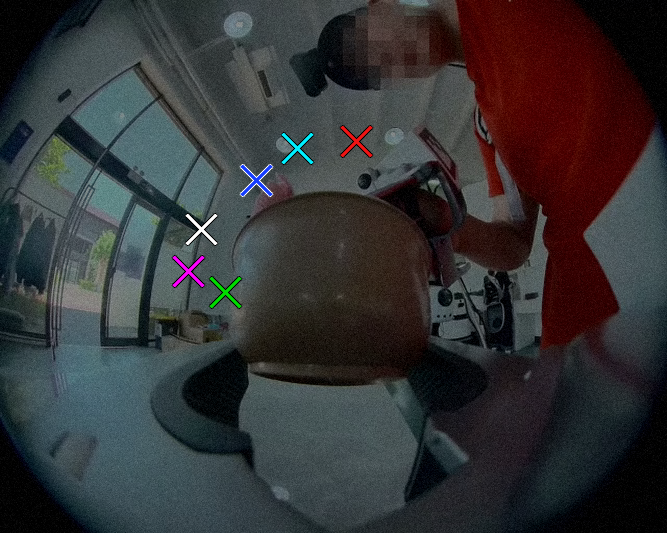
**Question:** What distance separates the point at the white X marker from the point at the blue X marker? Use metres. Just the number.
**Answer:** 2.47

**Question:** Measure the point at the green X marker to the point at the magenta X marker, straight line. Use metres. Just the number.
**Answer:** 1.13

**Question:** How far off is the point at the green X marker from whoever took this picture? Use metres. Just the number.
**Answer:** 3.65

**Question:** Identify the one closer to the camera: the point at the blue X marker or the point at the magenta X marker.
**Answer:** point at the magenta X marker

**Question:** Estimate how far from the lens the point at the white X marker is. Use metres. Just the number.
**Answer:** 3.12

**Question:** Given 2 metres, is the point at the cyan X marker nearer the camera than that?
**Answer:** nope

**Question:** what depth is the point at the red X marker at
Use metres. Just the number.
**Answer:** 4.73

